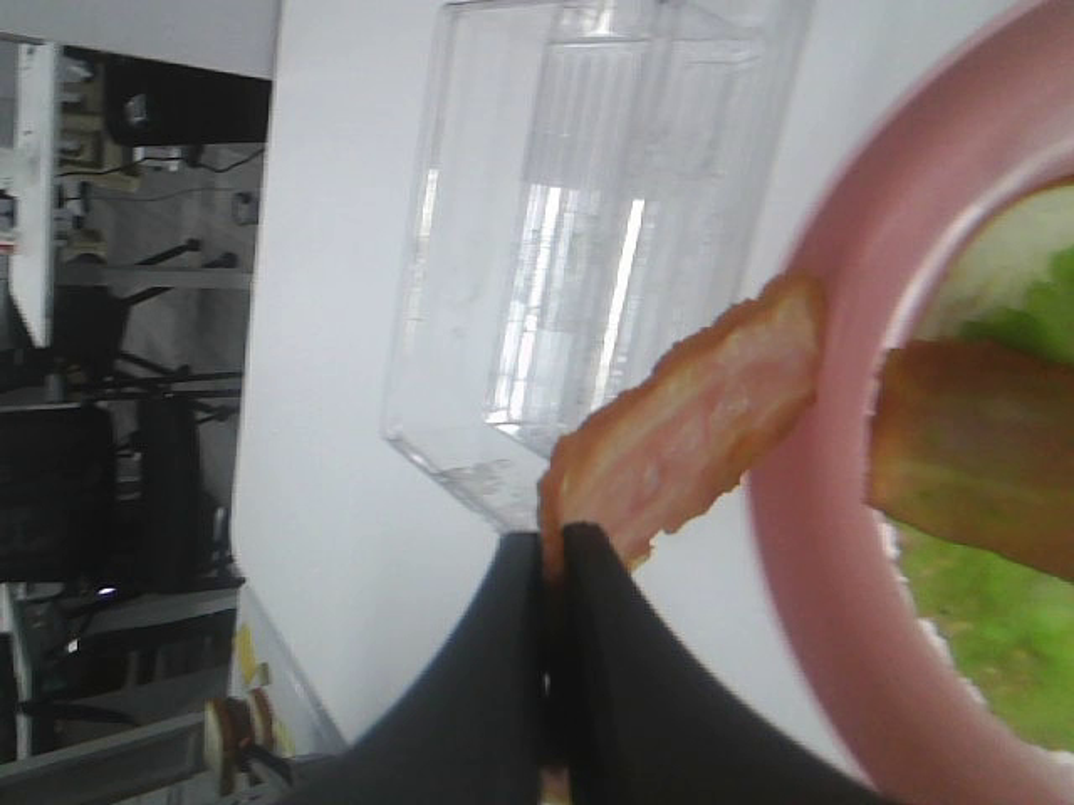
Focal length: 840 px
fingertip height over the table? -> about 144 mm
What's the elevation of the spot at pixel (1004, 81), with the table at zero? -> about 19 mm
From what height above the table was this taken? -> about 214 mm
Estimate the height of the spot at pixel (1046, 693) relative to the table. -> about 24 mm
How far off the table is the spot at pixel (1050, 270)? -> about 25 mm
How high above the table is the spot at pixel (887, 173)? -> about 22 mm
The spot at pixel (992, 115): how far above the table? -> about 16 mm
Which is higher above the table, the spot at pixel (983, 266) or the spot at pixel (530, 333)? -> the spot at pixel (983, 266)
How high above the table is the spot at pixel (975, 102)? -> about 20 mm
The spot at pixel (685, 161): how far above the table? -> about 0 mm
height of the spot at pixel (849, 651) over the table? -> about 19 mm
